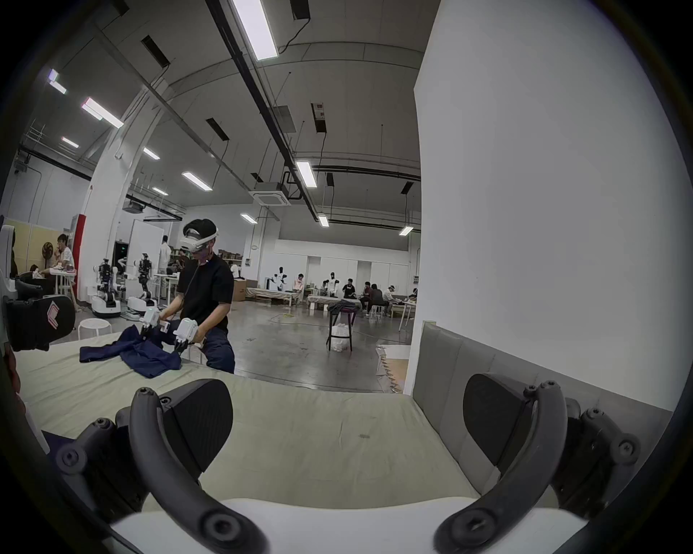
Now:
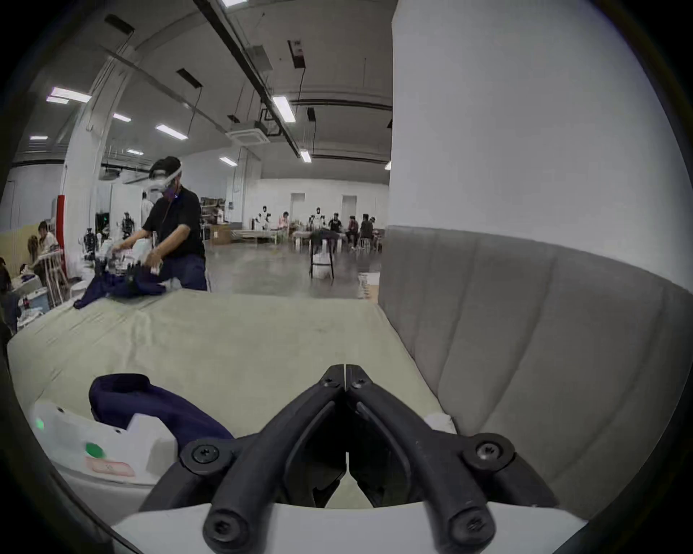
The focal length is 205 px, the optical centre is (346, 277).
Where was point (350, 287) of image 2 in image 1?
[369, 362]
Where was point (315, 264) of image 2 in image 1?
[334, 336]
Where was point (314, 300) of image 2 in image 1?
[350, 397]
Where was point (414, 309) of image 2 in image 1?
[462, 423]
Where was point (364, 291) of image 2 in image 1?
[384, 366]
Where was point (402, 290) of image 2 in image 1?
[450, 403]
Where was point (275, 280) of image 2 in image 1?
[291, 349]
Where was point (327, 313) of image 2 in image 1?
[366, 414]
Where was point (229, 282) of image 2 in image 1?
[246, 349]
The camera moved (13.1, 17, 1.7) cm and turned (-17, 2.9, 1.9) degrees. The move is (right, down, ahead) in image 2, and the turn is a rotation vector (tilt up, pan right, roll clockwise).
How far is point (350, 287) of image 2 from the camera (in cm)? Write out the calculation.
In image 1: (369, 362)
Lens distortion: small
With the camera's turn undone = (369, 362) rotated by (17, -2.9, -1.9) degrees = (359, 296)
Disparity in x = 359 - 350 = 9 px, too small to triangulate
Depth ~ 282.9 cm
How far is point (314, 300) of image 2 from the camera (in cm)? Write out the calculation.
In image 1: (350, 397)
Lens distortion: too large to triangulate
Depth ~ 94.1 cm
